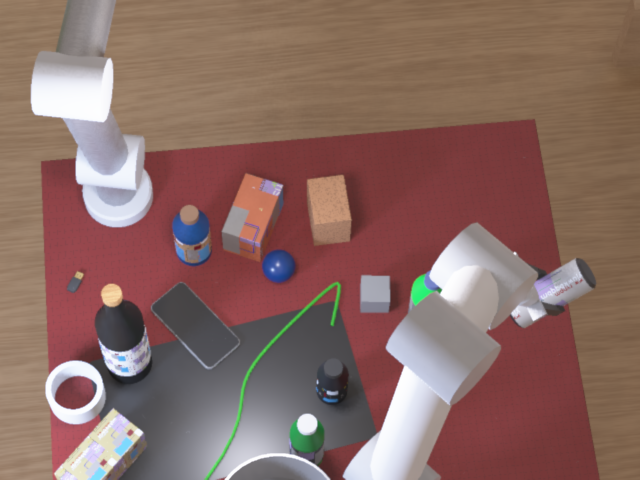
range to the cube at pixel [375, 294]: 2.74m
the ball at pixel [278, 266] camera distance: 2.75m
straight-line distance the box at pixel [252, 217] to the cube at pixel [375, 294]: 0.24m
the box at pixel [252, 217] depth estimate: 2.76m
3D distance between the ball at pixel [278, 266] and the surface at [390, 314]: 0.21m
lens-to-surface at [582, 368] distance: 3.56m
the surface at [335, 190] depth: 2.77m
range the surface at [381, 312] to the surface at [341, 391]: 0.18m
